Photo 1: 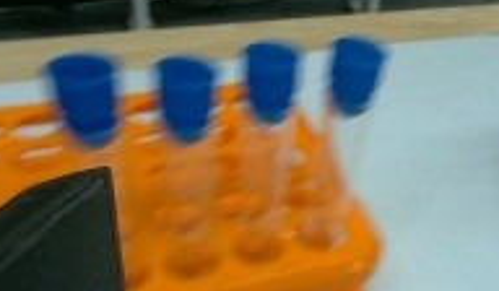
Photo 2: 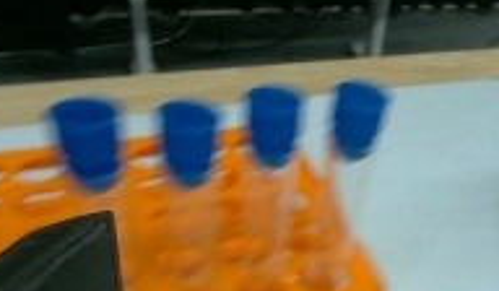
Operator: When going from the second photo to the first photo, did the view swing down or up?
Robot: down
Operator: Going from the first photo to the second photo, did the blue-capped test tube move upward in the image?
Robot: no
